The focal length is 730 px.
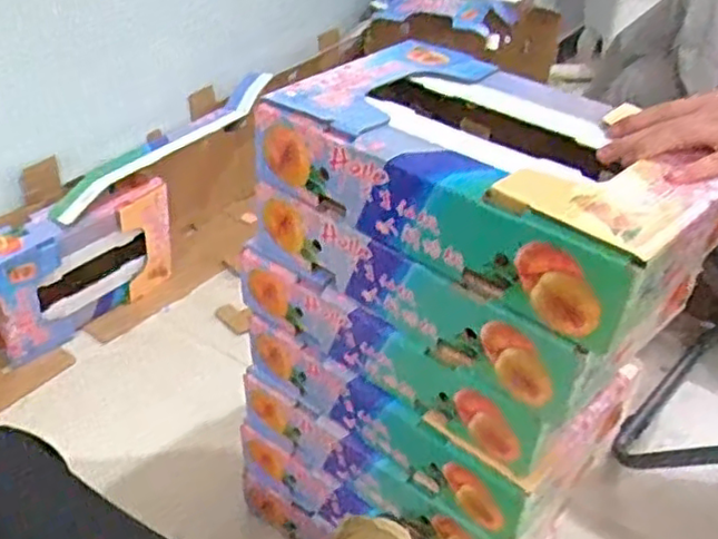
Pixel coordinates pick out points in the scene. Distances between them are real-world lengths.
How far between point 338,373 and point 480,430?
0.600 ft

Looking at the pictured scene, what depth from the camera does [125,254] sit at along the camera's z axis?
144.0 cm

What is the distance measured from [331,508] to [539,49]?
128.8cm

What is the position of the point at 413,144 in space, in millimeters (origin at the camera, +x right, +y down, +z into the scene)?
(48, -114, 676)

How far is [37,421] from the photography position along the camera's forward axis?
4.100 ft

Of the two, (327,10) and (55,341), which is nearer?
(55,341)

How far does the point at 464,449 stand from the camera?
769 mm

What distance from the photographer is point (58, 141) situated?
1421 millimetres

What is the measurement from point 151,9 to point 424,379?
3.682 ft

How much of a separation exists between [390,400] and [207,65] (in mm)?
1088

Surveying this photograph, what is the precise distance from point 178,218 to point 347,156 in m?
1.109

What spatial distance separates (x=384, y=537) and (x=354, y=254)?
291 mm

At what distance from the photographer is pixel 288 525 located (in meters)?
1.070

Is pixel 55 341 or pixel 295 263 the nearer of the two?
pixel 295 263

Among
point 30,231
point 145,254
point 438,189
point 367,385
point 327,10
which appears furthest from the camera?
point 327,10

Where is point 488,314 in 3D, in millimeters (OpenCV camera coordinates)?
(112, 40, 661)

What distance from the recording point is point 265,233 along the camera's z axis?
84.1 centimetres

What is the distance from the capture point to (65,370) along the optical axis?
1.336m

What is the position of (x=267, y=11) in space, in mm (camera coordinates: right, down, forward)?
(-220, -617, 1736)

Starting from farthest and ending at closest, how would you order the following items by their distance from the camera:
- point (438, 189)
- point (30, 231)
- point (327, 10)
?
1. point (327, 10)
2. point (30, 231)
3. point (438, 189)

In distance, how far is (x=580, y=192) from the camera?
24.43 inches

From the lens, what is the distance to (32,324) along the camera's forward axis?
1.314 metres

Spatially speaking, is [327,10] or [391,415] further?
[327,10]
